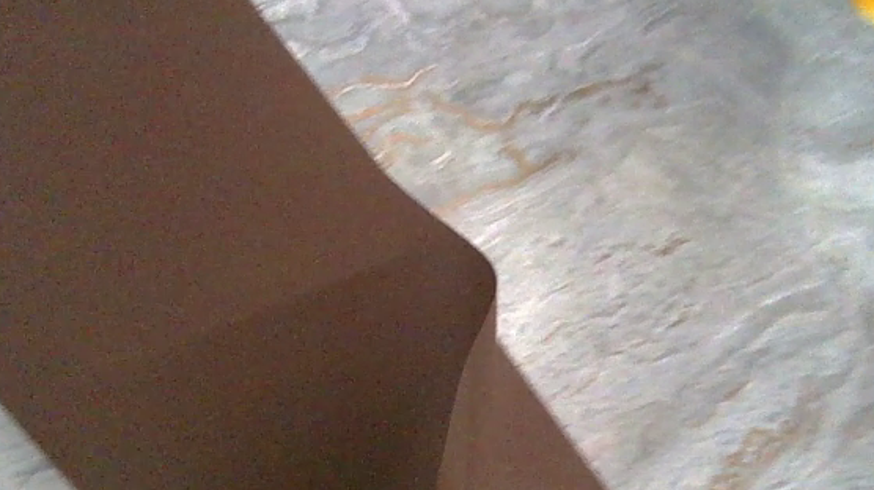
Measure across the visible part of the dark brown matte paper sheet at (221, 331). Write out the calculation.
Actual size ≈ 9.4 cm
Edges: (62, 470), (392, 184)
Size in pixels = sqrt((392 - 62)^2 + (470 - 184)^2) = 437 px
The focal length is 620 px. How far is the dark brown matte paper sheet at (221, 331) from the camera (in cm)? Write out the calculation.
Distance = focal length * actual size / size in pixels = 620 * 9.4 / 437 = 13.3 cm
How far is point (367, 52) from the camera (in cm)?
15.7
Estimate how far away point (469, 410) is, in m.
0.152
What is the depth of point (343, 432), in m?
0.139
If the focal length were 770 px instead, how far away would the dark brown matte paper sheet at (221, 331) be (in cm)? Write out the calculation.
Distance = focal length * actual size / size in pixels = 770 * 9.4 / 437 = 16.6 cm
